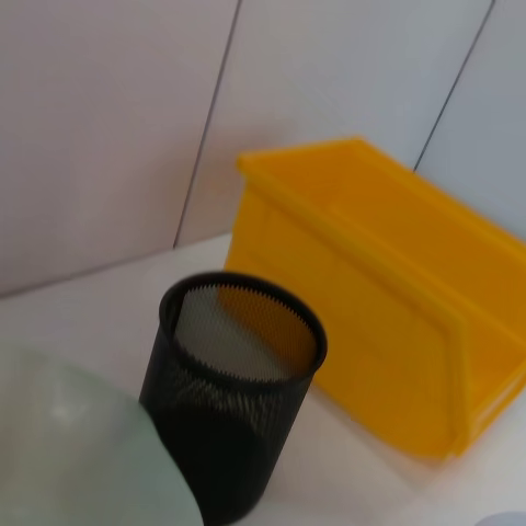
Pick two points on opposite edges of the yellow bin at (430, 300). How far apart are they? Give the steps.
Physical span ≈ 16.4 cm
Opposite edges: (315, 377), (436, 189)
Apparent span = √((436 − 315)² + (377 − 189)²) = 224 px
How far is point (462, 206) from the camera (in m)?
0.486
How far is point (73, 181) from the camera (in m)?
0.421
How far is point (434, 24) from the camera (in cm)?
66.2
